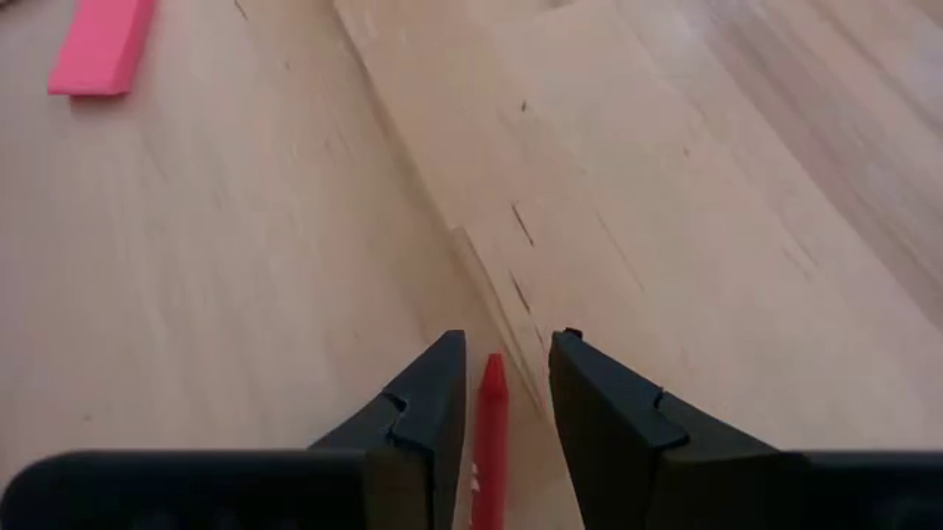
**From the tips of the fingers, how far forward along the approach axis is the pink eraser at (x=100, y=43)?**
7.6 cm

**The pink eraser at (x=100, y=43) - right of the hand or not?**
no

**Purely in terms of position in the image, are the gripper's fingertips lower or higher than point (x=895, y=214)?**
lower

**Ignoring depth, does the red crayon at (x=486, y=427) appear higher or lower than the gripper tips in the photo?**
lower

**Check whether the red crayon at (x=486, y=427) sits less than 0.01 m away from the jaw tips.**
no

